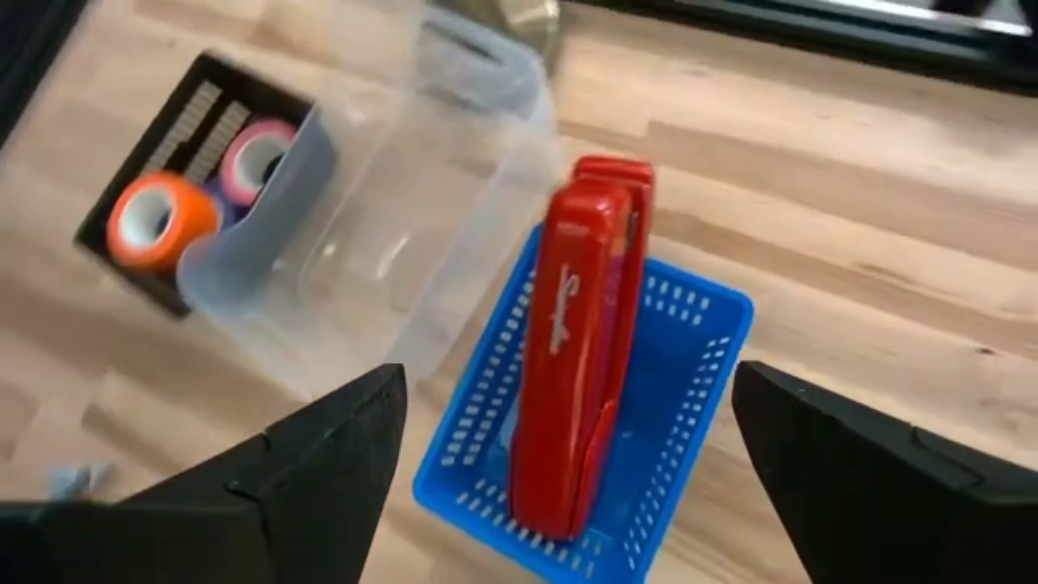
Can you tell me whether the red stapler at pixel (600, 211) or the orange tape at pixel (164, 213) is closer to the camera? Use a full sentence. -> Checking the red stapler at pixel (600, 211) against the orange tape at pixel (164, 213), the one with less depth is the red stapler.
